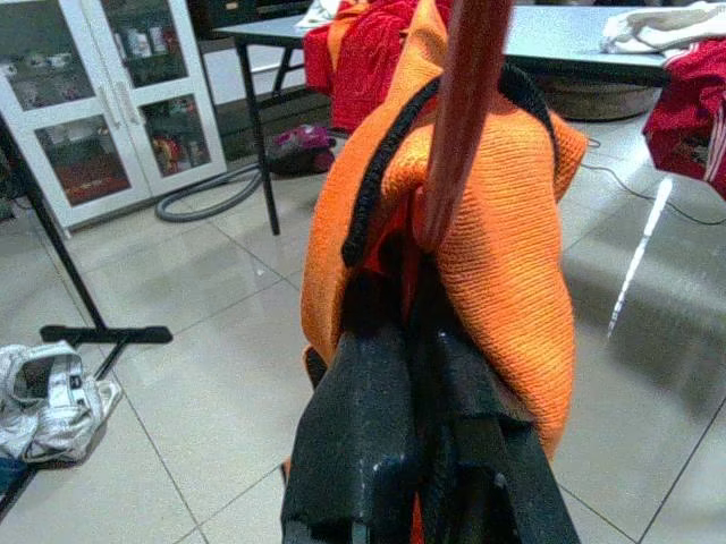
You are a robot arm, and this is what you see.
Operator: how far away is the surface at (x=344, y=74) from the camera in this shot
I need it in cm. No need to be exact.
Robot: Its depth is about 96 centimetres.
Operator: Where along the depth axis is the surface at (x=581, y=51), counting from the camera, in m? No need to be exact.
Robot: Maybe 0.76 metres.
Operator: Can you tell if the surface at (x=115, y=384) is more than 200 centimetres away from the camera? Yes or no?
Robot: no
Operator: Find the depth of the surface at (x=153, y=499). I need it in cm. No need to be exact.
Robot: Roughly 88 centimetres from the viewpoint.
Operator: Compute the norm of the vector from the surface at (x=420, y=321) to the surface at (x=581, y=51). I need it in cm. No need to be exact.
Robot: Straight line: 85 centimetres.
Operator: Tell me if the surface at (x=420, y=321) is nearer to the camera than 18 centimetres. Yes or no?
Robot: yes
